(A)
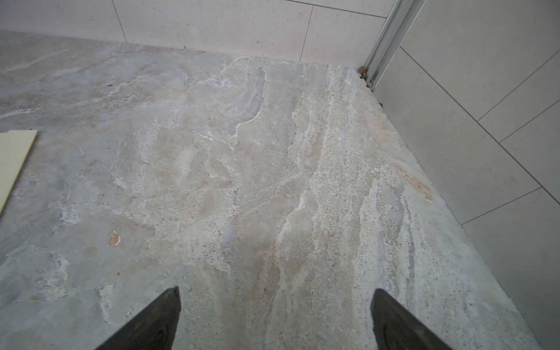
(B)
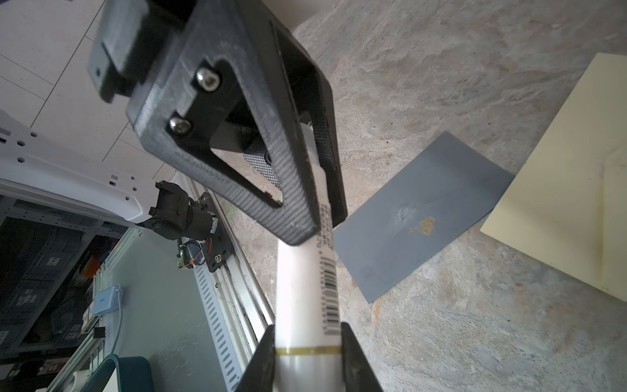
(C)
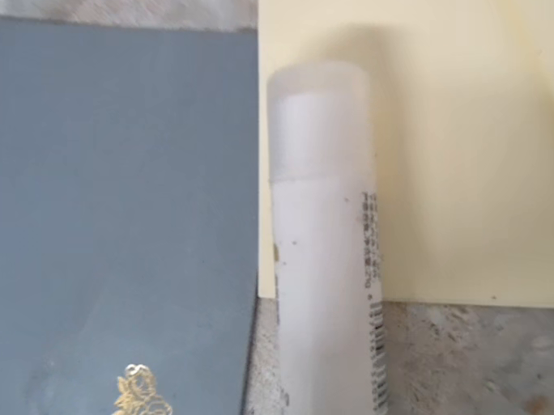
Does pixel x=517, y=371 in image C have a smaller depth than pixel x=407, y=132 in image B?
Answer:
yes
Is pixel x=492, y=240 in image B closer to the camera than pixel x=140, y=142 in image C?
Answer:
no
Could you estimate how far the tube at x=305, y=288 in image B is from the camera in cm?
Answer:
7.9 cm
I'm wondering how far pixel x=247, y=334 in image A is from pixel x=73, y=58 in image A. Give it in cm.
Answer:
39.0 cm
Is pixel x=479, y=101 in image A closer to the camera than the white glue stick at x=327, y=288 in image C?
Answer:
no
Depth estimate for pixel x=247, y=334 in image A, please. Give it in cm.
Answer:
13.7 cm
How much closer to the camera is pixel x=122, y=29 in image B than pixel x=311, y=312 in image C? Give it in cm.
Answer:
5.5 cm
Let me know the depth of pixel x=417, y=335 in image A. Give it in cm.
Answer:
6.4 cm
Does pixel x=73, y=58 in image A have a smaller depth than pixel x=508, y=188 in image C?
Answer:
no
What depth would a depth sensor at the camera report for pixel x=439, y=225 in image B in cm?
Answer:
27.6 cm
